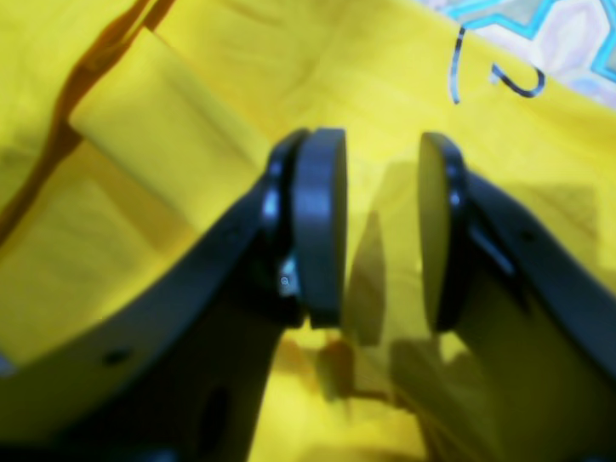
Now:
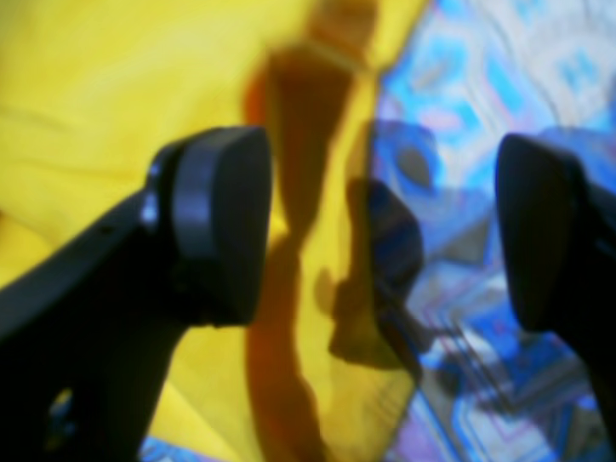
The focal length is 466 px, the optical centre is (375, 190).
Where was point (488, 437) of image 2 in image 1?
out of view
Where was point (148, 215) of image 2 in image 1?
on the gripper
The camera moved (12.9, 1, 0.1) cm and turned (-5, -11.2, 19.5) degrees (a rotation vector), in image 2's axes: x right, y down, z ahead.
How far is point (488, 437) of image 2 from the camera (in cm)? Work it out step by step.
In image 1: out of view, so can't triangulate
Depth by eye ≈ 15.9 cm
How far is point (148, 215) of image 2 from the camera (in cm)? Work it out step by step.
In image 1: it moves with the camera, so can't triangulate
Depth by eye ≈ 8.0 cm
